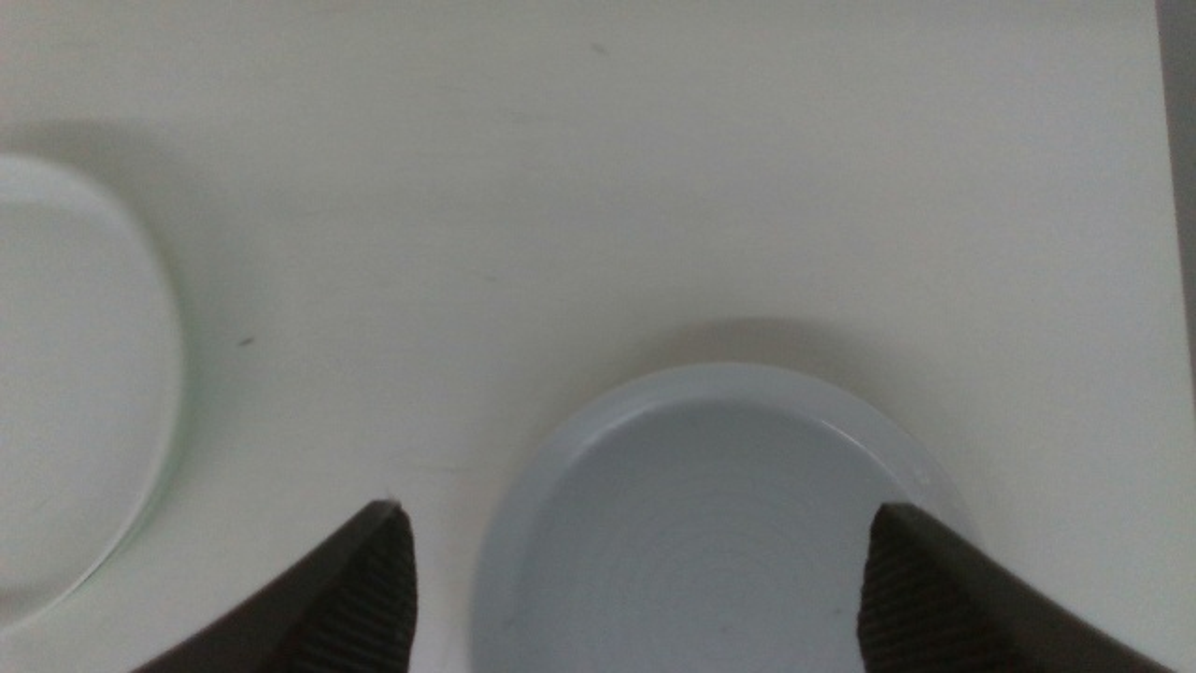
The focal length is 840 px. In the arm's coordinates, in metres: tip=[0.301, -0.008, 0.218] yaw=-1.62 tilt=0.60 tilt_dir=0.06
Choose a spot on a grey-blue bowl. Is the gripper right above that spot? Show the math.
Grey-blue bowl: at (720, 515)
Going straight down, the gripper lands at: (655, 559)
Error right in the picture ~ 0.024 m
Error up in the picture ~ 0.016 m
Picture right, in the arm's axes = (cos(yaw), sin(yaw)) = (cos(-1.62), sin(-1.62)) = (-0.049, -0.999)
Picture up, in the arm's axes = (-sin(yaw), cos(yaw)) = (0.999, -0.049)
Move = error right * picture right + error up * picture up = 0.024 * (-0.049, -0.999) + 0.016 * (0.999, -0.049) = (0.015, -0.025) m
Target = tip + move = (0.301, -0.008) + (0.015, -0.025) = (0.316, -0.033) m
Length of the move = sqrt(0.015**2 + (-0.025)**2) = 0.029 m
Lined up (within 0.02 m)? 0.029 >= 0.02, so no
